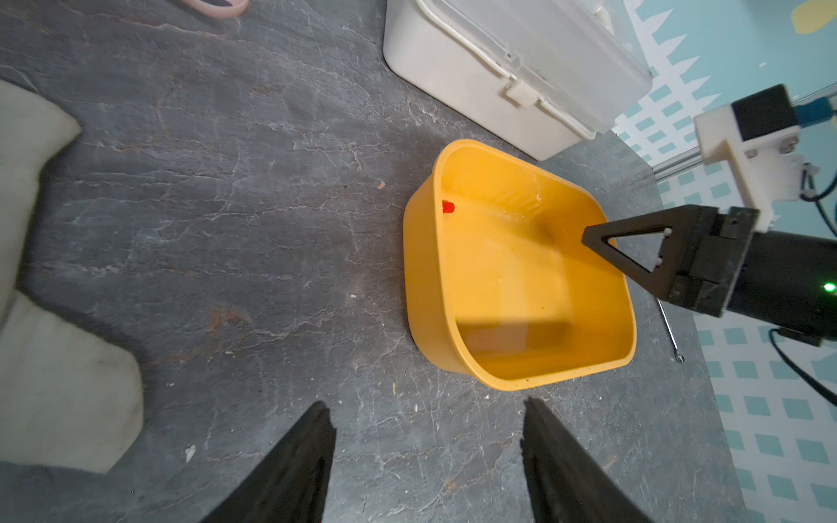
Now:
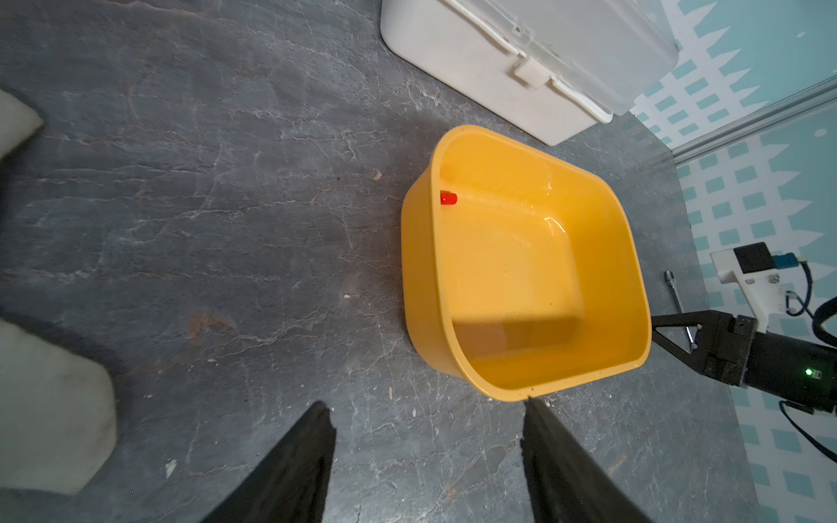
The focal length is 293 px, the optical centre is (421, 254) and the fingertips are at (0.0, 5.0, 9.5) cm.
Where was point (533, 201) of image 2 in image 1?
[524, 211]
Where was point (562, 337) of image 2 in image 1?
[554, 340]
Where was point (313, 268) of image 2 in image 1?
[322, 269]
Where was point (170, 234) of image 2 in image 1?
[193, 234]
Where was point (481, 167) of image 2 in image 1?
[477, 178]
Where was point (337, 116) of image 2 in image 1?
[344, 130]
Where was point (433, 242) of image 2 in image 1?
[436, 243]
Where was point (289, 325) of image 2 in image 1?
[300, 321]
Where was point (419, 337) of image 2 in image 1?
[421, 335]
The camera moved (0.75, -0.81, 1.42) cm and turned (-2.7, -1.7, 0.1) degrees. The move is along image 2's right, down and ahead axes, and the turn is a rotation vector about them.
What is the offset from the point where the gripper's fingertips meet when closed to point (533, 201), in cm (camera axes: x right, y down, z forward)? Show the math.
Match in image 1: (524, 211)
Lens distortion: small
With the camera's turn undone = (524, 211) rotated by (2.7, 1.7, -0.1) degrees = (535, 196)
Parallax in y = 196 - 201 = -5 px, too small to triangulate
Depth by eye ≈ 30.3 cm
Right of the camera ≈ 11.5 cm
Down from the camera ≈ -5.1 cm
Offset = (right, down, depth) - fingertips = (11.5, -5.1, 30.3) - (0.0, 5.0, 9.5) = (11.5, -10.1, 20.8) cm
Is that point where the fingertips would close? no
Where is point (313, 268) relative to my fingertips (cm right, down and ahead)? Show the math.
Match in image 1: (322, 269)
Lens distortion: small
With the camera's turn undone = (322, 269) rotated by (2.7, 1.7, -0.1) degrees = (332, 255)
Parallax in x = 332 - 313 = 19 px
Pixels from centre = 332 - 421 = -89 px
Depth = (focal length × move right - pixels from centre × move ahead) / parallax = (293 × 0.75 - (-89) × 1.42) / 19 = (219.75 - (-126.38)) / 19 = 346.13 / 19 = 18.2 cm
Right of the camera = (x - centre x) × depth / focal length = (313 - 421) × 18.2 / 293 = -6.7 cm
Down from the camera = (y - centre y) × depth / focal length = (268 - 254) × 18.2 / 293 = 0.9 cm
Offset = (right, down, depth) - fingertips = (-6.7, 0.9, 18.2) - (0.0, 5.0, 9.5) = (-6.7, -4.1, 8.7) cm
Is that point where the fingertips would close? no
